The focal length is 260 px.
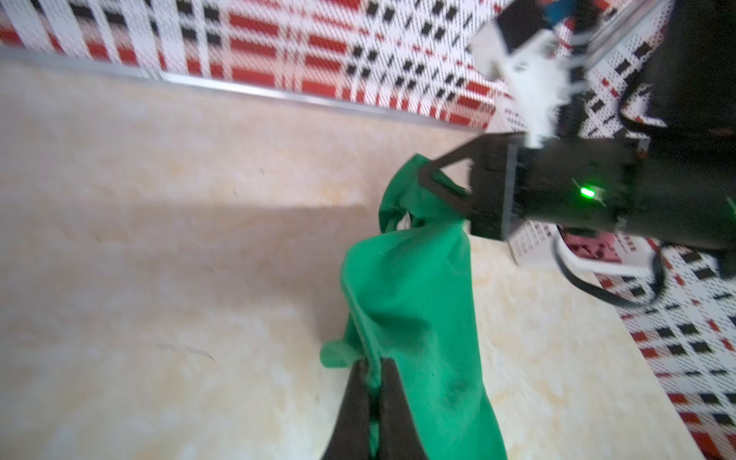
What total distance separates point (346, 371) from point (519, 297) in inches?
12.61

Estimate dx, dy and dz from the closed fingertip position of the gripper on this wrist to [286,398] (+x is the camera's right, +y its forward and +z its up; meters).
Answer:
(-0.083, 0.155, -0.103)

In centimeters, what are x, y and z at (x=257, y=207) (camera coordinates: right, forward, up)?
(-14.7, 32.7, 2.4)

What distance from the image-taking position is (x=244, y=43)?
407mm

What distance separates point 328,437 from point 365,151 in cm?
37.6

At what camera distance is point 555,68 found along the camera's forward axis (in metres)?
0.170

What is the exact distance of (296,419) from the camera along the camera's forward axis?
24.5 cm

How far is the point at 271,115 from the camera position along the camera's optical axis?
0.406m

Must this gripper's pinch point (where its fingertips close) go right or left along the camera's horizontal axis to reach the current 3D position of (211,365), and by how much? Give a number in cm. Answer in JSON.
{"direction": "left", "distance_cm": 14.9}

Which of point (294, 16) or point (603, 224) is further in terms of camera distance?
point (294, 16)

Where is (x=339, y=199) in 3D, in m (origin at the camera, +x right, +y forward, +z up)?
(-0.051, 0.384, 0.039)

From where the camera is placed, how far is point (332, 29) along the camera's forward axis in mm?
424

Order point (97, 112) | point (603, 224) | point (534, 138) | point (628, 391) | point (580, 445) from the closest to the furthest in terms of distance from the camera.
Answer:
1. point (603, 224)
2. point (534, 138)
3. point (97, 112)
4. point (580, 445)
5. point (628, 391)

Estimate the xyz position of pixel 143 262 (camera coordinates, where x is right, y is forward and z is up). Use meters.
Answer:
(-0.227, 0.254, -0.032)

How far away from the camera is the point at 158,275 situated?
25.4 centimetres

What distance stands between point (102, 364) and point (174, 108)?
29.0 centimetres

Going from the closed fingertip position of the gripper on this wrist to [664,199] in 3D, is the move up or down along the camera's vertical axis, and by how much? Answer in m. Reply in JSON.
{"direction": "up", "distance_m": 0.064}

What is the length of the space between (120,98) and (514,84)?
44.1 cm

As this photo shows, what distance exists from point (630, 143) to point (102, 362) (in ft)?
1.335

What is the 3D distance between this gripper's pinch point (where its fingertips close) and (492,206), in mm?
137

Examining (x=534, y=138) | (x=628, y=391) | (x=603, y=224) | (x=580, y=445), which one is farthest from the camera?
(x=628, y=391)

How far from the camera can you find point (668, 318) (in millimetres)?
509

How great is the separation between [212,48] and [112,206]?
0.901 ft

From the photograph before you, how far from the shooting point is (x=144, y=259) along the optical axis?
255 millimetres

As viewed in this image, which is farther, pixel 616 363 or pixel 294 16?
pixel 616 363

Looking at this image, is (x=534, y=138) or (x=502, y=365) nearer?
(x=534, y=138)

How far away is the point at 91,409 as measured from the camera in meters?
0.199
